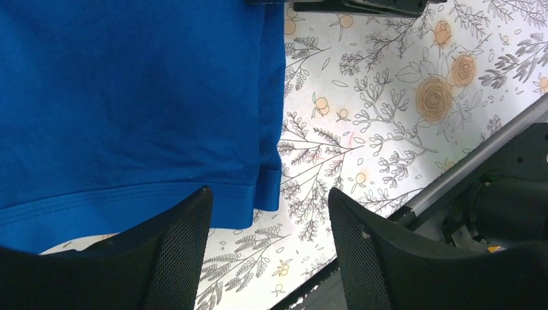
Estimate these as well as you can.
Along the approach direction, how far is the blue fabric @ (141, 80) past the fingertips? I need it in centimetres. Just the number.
6.1
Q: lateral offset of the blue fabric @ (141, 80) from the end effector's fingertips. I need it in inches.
left: 3.1
